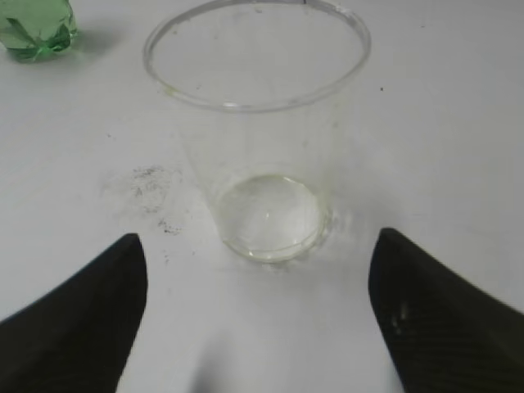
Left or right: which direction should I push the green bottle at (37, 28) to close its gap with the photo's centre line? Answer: Right
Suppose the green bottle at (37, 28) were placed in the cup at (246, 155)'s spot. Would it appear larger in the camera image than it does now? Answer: Yes
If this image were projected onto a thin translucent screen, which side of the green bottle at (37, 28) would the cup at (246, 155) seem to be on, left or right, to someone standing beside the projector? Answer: Right
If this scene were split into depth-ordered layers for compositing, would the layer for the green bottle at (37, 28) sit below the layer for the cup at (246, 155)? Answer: Yes
